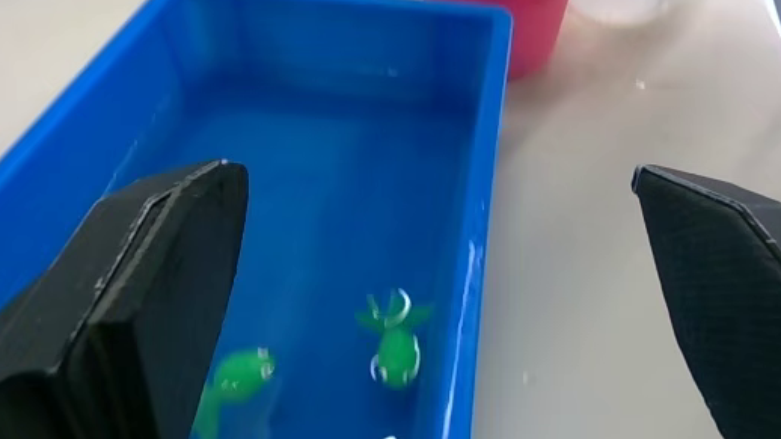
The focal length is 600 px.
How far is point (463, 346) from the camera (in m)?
0.186
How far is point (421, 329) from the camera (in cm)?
24.0
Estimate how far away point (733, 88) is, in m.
0.399
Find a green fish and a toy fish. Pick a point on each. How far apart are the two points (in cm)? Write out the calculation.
Green fish: pixel (243, 371), depth ≈ 22.4 cm
Toy fish: pixel (394, 367), depth ≈ 22.4 cm
Offset across the image ≈ 5.7 cm
Depth offset = 22.4 − 22.4 = 0.0 cm
Straight-line distance = √(offset across the image² + depth offset²) = √(5.7² + 0.0²) = 5.7 cm
